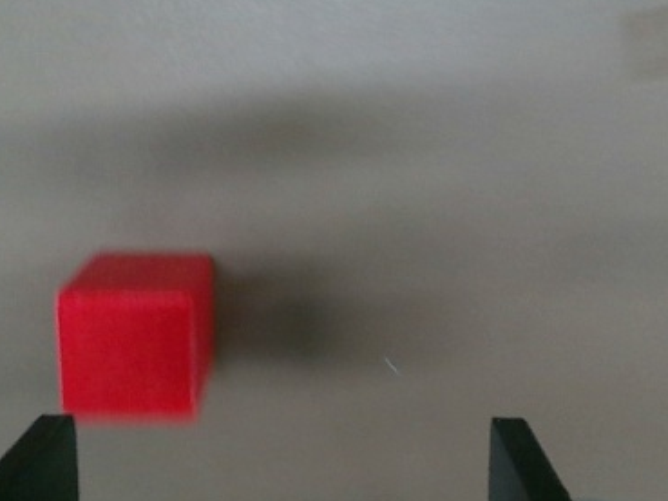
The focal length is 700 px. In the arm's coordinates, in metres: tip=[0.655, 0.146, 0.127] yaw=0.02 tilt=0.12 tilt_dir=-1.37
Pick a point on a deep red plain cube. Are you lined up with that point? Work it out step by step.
Deep red plain cube: at (133, 310)
Where the gripper would land: (298, 254)
Error right in the picture ≈ -0.056 m
Error up in the picture ≈ -0.001 m
Picture right, in the arm's axes = (cos(yaw), sin(yaw)) = (cos(0.02), sin(0.02)) = (1.000, 0.020)
Picture up, in the arm's axes = (-sin(yaw), cos(yaw)) = (-0.020, 1.000)
Move = error right · picture right + error up · picture up = -0.056 · (1.000, 0.020) + (-0.001) · (-0.020, 1.000) = (-0.056, -0.002) m
Goal = tip + move = (0.655, 0.146) + (-0.056, -0.002) = (0.599, 0.144) m
Distance to move = √((-0.056)² + (-0.002)²) = 0.056 m
Lined up (within 0.02 m)? 0.056 ≥ 0.02, so no
